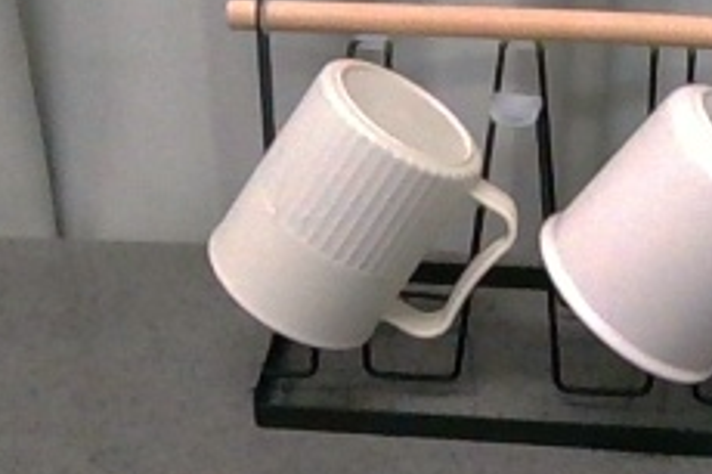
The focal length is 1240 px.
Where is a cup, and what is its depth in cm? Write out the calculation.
Pixel: (373, 168)
Endpoints: (292, 335), (448, 112)
Size in the image = sqrt((448 - 292)^2 + (335 - 112)^2) = 272 px
True size ≈ 11.2 cm
Distance from the camera = focal length * true size / size in the image = 1240 * 11.2 / 272 = 51.1 cm
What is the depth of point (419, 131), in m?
0.497
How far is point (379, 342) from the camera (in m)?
0.609
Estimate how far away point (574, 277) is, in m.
0.488
